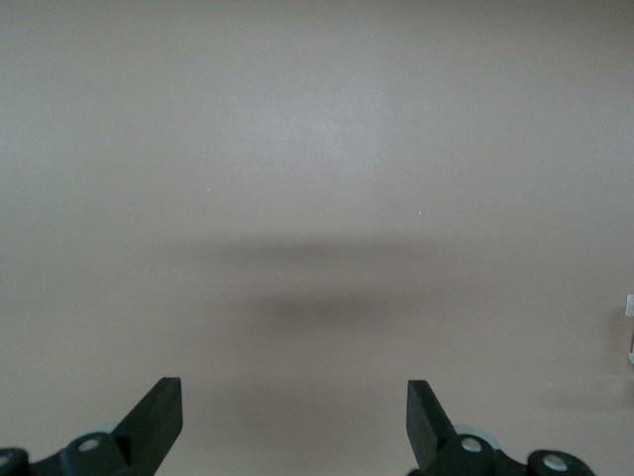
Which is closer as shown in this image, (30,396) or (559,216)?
(559,216)

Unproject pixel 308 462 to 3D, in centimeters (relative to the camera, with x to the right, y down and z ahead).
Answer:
(-1.7, 32.1, 55.7)

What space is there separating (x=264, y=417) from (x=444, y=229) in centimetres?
36.3

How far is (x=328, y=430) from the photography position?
0.548 metres

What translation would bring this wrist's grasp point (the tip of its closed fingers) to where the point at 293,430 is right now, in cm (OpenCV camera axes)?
(-2.8, 20.8, 38.4)

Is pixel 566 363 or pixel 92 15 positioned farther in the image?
pixel 566 363

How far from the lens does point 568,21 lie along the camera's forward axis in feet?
1.511

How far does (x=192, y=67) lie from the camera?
1.547 ft

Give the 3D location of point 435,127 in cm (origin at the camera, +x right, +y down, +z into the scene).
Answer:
(14.5, -14.4, 48.1)

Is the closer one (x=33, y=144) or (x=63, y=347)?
(x=33, y=144)

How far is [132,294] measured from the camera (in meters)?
0.518

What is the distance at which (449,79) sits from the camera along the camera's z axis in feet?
1.549

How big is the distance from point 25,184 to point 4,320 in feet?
0.630

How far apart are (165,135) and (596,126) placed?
1.788 ft

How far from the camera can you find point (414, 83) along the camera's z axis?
473 mm

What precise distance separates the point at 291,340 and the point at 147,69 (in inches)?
15.51

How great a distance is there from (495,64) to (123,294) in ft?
1.854

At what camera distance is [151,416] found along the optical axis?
4.88 inches

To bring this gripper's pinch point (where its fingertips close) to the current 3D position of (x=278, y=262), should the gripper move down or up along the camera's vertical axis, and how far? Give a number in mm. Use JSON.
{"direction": "up", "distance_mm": 36}

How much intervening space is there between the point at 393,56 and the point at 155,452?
1.561ft

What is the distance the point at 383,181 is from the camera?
493 mm

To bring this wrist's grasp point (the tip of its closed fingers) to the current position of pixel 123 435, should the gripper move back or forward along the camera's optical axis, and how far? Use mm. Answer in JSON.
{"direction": "back", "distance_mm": 50}

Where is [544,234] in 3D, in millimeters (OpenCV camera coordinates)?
(295, -10, 502)

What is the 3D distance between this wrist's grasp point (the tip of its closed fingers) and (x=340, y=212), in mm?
352

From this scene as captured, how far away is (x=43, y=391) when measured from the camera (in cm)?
54.1
